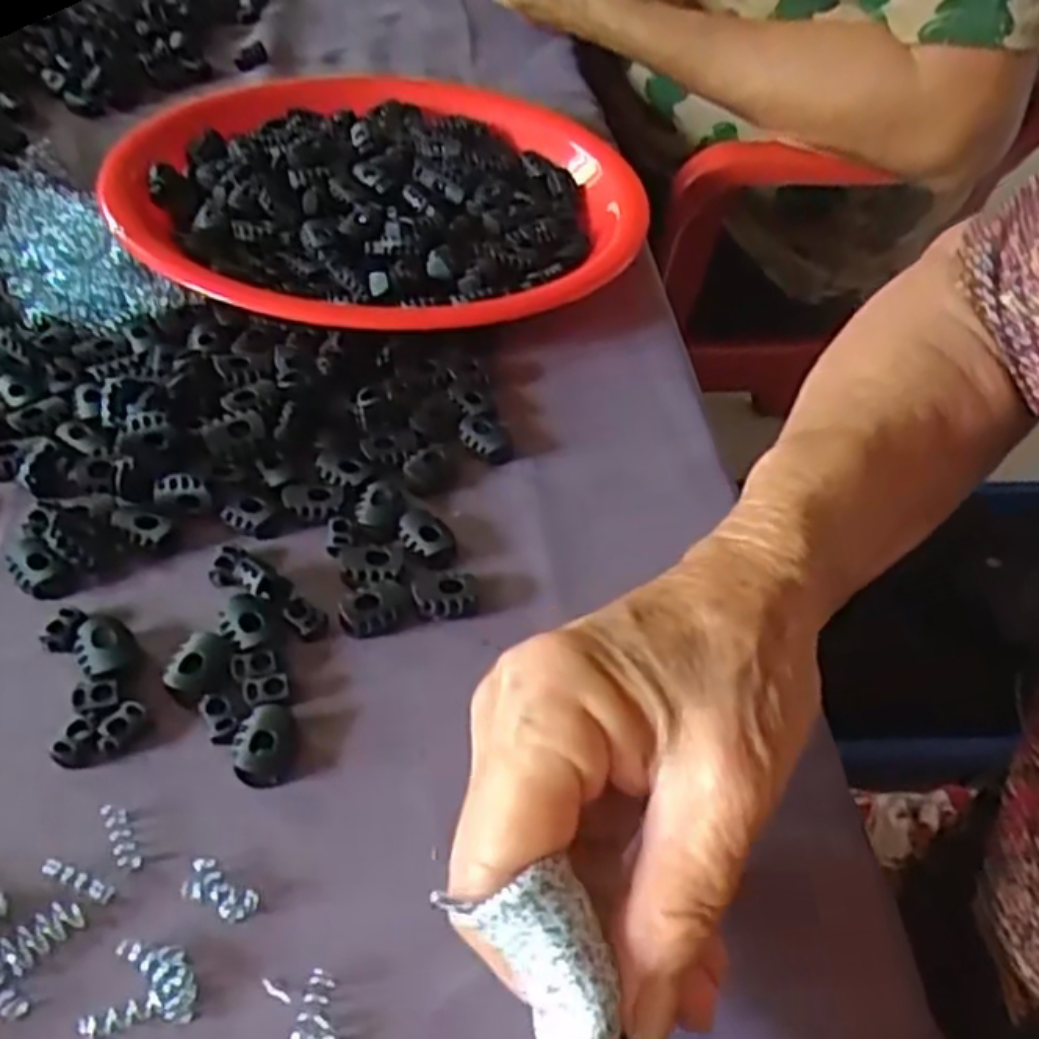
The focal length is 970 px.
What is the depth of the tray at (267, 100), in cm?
48.5
